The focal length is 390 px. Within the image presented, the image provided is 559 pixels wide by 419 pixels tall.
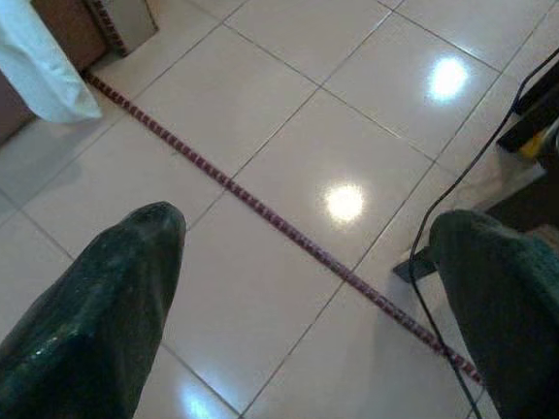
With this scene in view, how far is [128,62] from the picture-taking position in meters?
0.96

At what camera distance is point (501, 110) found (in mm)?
933

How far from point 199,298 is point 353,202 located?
14.74 inches

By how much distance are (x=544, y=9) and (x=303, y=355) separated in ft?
3.60

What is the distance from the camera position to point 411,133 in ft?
2.99

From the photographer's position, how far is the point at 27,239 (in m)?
0.80

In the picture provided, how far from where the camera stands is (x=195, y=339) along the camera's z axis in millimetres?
726

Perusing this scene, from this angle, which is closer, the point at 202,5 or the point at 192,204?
the point at 192,204

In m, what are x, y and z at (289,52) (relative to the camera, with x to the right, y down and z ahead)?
(0.025, -0.388, 0.972)

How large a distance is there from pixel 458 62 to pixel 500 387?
106.9cm

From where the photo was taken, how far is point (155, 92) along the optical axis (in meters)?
0.93

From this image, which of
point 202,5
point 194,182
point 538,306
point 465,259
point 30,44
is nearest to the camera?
point 538,306

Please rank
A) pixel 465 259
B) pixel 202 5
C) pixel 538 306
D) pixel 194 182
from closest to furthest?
pixel 538 306 < pixel 465 259 < pixel 194 182 < pixel 202 5

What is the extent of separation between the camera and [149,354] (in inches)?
3.18

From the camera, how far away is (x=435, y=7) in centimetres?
103.8

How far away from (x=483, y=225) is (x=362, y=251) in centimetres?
73.5

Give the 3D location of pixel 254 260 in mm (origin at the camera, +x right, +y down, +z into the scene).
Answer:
(-49, 102, 788)

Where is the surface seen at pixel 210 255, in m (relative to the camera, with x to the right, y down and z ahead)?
(-0.139, 0.092, 0.792)

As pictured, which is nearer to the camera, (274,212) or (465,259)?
(465,259)

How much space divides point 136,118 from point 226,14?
0.36 metres

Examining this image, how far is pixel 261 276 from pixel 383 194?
319 millimetres

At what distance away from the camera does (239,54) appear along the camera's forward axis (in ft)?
3.17

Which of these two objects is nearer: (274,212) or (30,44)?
(30,44)
